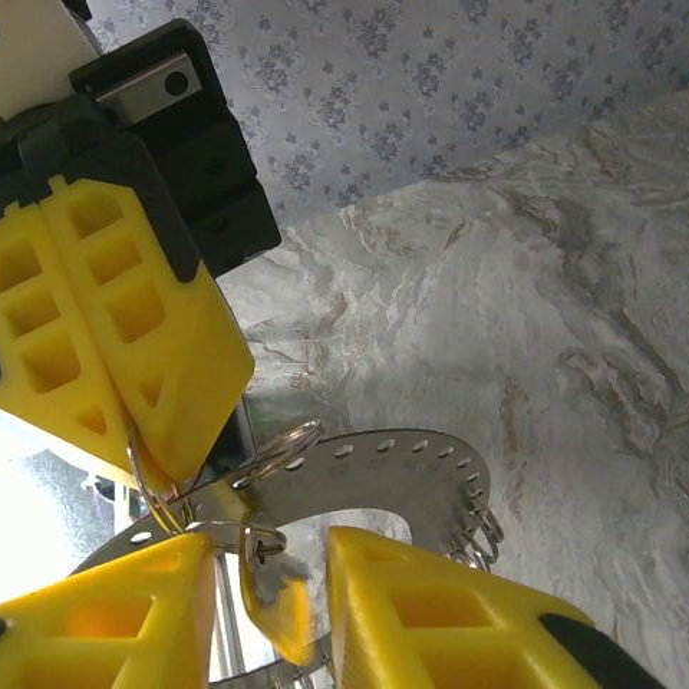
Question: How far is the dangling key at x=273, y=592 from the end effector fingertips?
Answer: 0.8 inches

